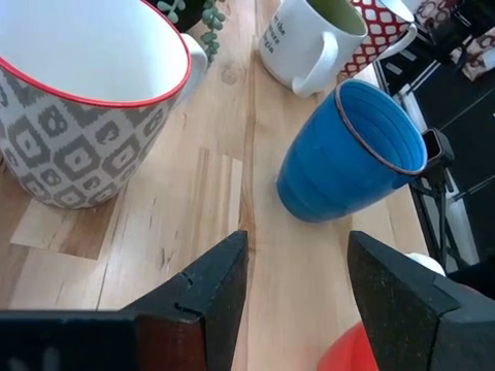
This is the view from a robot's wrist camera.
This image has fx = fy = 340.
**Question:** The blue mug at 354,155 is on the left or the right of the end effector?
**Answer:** right

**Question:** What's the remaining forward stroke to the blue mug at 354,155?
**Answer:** 4.5 in

